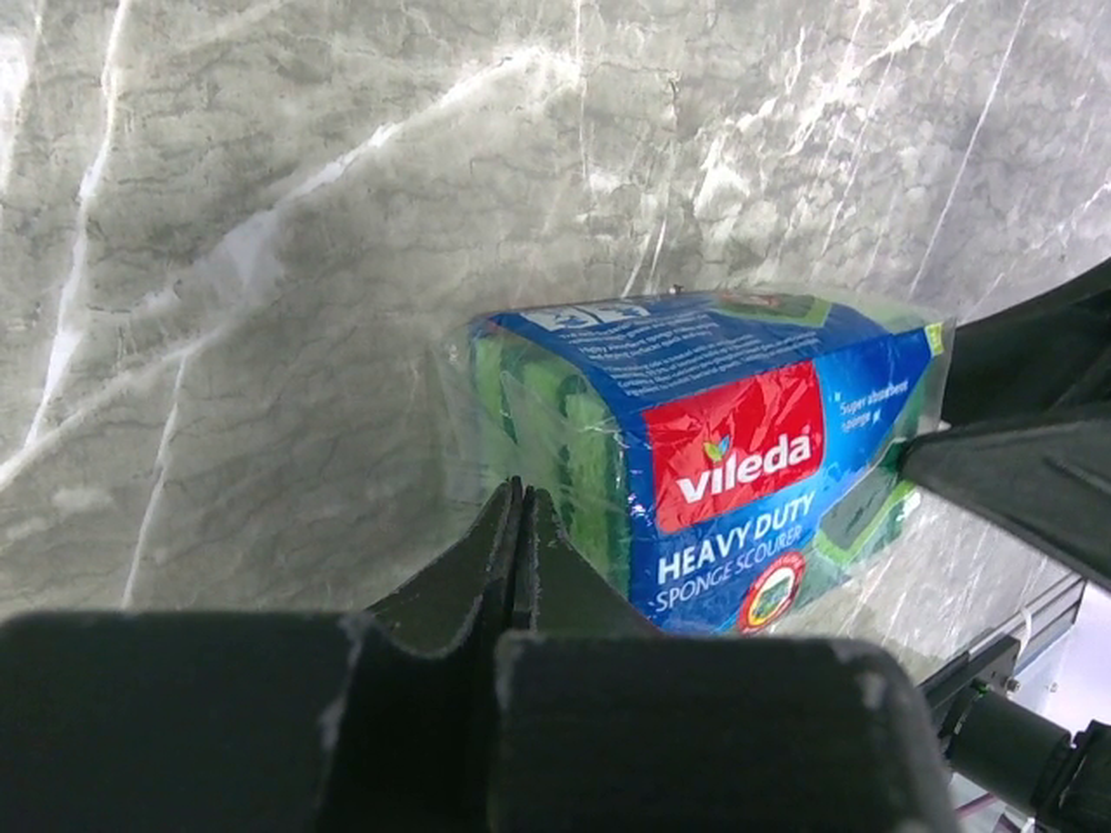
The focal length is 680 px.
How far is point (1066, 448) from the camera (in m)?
0.174
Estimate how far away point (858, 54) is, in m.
0.231
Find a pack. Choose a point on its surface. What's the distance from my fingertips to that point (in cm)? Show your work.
Where the fingertips would meet: at (526, 501), depth ≈ 14.9 cm
Pack: at (712, 434), depth ≈ 13.5 cm
Ahead = object depth - fingertip depth = 13.5 - 14.9 = -1.4 cm
Right of the fingertips ≈ 3.7 cm
Down from the fingertips ≈ -1.5 cm
Total distance = sqrt(ahead^2 + right^2 + down^2) = sqrt((-1.4)^2 + 3.7^2 + (-1.5)^2) = 4.2 cm
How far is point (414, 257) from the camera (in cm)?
15.3
